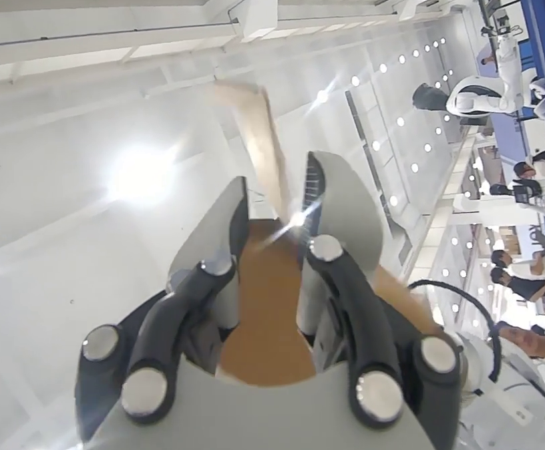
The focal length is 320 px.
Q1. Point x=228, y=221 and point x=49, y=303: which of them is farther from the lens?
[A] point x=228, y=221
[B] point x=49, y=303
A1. [B]

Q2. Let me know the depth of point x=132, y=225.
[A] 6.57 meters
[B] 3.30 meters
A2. [B]

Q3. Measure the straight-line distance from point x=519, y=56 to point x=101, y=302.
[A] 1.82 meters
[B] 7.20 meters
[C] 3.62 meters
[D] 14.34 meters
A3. [C]

